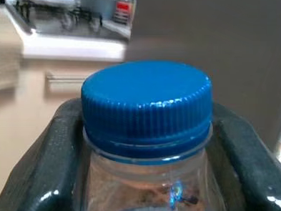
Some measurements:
- Tell me if the cap at (146, 99) is nearer to the camera than 0.086 meters.
= yes
- Give me the range from the camera to pixel (191, 94). I need it in m. Leave out the unit.
= 0.065
- Looking at this photo, what's the depth of pixel (155, 163)? I need it in m. Leave out the unit.
= 0.065
- distance from camera to pixel (11, 32)? I need it in m. Leave out the unit.
= 0.613
- From where this photo was taken, how far away is pixel (169, 97)? I need it in m. Leave out the unit.
= 0.063
- How far from the camera would you say pixel (104, 103) is? I need it in m. Leave out the unit.
= 0.062
- please estimate depth for pixel (129, 85)
I need it in m. Leave out the unit.
= 0.070
- depth from camera for pixel (231, 164)
I need it in m. Leave out the unit.
= 0.065
